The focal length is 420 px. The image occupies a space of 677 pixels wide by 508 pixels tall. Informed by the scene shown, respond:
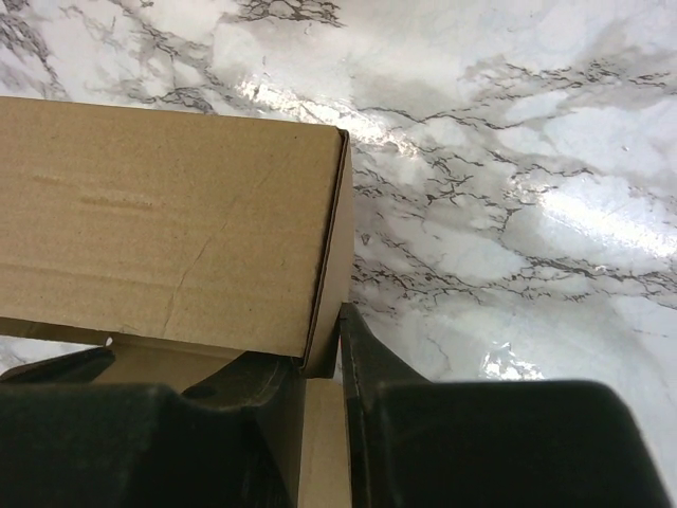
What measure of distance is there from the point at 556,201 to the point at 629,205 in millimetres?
33

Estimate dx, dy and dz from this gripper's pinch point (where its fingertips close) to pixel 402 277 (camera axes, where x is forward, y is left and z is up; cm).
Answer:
(8.8, -4.1, 0.7)

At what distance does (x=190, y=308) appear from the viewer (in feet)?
0.308

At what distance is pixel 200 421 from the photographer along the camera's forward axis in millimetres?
43

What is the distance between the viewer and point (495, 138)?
0.213m

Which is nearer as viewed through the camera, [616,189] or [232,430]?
[232,430]

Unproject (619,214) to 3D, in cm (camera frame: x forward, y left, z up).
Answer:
(20.3, -13.7, 2.1)

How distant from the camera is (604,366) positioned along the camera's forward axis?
215 mm

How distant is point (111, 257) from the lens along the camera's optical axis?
0.321ft

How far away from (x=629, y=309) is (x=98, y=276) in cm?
23.2

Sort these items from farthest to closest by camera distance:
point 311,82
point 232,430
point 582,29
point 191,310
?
point 311,82
point 582,29
point 191,310
point 232,430

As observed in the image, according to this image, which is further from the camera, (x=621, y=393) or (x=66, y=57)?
(x=66, y=57)

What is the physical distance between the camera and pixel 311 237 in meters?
0.098

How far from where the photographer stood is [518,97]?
0.207 metres

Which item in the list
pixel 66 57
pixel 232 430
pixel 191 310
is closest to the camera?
pixel 232 430

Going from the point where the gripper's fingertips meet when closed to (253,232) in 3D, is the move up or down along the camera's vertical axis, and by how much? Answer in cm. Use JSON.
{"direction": "up", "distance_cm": 2.5}

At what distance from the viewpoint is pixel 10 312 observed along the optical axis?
0.312 ft

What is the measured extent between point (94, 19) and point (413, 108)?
216 mm

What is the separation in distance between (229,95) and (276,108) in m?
0.032

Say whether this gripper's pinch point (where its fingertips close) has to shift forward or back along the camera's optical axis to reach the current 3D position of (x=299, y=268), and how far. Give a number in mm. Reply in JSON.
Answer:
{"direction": "back", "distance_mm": 53}

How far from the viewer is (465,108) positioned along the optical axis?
0.703 ft

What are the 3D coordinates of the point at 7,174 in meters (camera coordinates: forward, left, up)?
(0.105, 0.085, 0.021)

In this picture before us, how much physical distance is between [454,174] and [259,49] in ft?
0.436

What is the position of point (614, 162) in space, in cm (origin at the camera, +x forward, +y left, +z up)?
(20.0, -13.3, 4.6)

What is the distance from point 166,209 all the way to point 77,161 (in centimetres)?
2.8

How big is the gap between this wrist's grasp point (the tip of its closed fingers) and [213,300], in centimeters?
6.0
